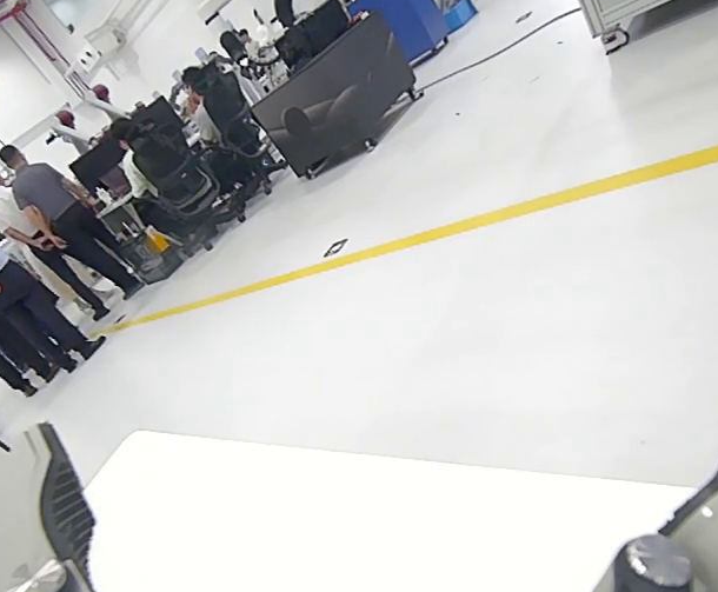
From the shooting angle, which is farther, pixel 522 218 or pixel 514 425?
pixel 522 218

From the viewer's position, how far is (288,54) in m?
3.48

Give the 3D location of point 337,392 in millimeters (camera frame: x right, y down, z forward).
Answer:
(-76, 307, 1828)

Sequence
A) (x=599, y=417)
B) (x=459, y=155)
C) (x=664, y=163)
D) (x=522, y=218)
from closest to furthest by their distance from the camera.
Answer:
1. (x=599, y=417)
2. (x=664, y=163)
3. (x=522, y=218)
4. (x=459, y=155)

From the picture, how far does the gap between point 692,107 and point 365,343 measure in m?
1.37

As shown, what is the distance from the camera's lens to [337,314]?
7.484 ft

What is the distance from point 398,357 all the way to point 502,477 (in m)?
1.41

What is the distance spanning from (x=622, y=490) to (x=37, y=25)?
839.1cm

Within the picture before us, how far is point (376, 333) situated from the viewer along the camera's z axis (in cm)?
198.6

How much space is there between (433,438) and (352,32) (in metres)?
2.71

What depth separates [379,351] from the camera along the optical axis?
1.88m

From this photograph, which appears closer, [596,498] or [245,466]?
[596,498]

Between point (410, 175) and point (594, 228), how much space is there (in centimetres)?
143.7

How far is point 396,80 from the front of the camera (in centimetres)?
354.2

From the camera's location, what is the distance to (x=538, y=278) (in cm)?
168.0

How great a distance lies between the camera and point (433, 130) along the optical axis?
3.38 meters

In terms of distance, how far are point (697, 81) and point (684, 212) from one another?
851 millimetres

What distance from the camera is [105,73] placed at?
6.62 m

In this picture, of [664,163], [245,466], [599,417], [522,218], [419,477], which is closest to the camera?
[419,477]

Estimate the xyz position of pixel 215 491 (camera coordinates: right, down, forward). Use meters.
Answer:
(-0.157, 0.208, 0.587)

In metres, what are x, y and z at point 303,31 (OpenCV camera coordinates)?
(-0.321, -1.505, 3.392)

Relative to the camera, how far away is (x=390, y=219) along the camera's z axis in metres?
2.71

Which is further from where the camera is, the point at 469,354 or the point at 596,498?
the point at 469,354
